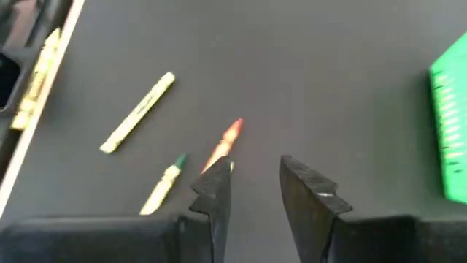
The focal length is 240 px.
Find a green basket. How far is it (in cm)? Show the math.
Location: (448, 70)
Edges: (448, 50), (448, 198)
Apparent size = 198 - 50 = 148 px
Physical size ~ 12.7 cm
Depth = focal length * physical size / apparent size = 240 * 12.7 / 148 = 20.6 cm
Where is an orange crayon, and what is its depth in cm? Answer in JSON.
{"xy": [232, 132], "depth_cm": 18.9}
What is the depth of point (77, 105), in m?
0.193
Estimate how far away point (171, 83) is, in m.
0.204
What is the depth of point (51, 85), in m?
0.195
